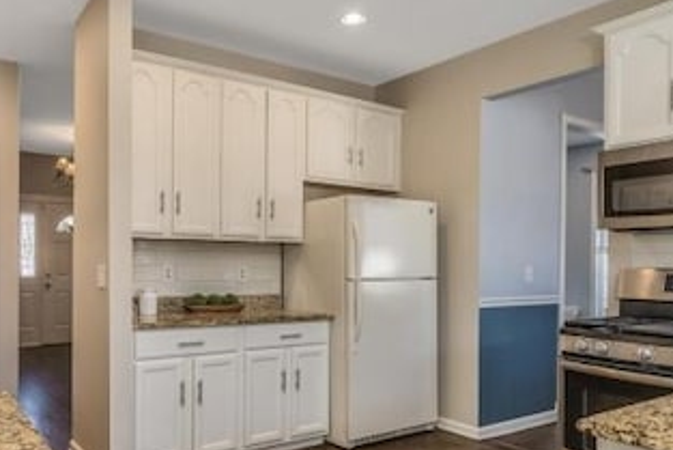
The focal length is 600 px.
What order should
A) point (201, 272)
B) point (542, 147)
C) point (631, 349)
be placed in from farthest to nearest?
point (542, 147) > point (201, 272) > point (631, 349)

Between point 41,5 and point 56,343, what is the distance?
6129 mm

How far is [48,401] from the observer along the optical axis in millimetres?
4957

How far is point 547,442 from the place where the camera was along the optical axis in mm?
4066

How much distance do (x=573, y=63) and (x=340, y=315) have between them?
201 centimetres

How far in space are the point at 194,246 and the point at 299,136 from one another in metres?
1.03

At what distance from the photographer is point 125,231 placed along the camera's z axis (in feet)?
9.81

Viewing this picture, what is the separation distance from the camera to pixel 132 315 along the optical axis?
305 cm

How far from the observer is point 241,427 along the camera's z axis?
342 centimetres

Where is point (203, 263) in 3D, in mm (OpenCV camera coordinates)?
(-912, 268, 3948)

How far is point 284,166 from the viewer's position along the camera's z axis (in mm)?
4030

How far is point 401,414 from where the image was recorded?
3.98 meters

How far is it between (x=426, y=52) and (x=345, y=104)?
25.6 inches

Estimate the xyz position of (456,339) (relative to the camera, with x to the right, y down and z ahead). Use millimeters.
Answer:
(822, 812, 4268)

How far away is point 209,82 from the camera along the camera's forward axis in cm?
366

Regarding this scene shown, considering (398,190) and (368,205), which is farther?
(398,190)

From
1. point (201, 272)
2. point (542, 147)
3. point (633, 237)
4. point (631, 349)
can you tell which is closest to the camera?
point (631, 349)

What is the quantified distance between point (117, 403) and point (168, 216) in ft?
3.68

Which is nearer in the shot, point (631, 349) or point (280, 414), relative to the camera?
point (631, 349)

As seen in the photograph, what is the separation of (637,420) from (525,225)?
10.7ft

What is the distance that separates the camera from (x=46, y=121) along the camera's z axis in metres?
6.09

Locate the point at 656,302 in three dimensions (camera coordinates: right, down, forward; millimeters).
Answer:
(1569, 398, 3141)

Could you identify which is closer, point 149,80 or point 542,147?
point 149,80
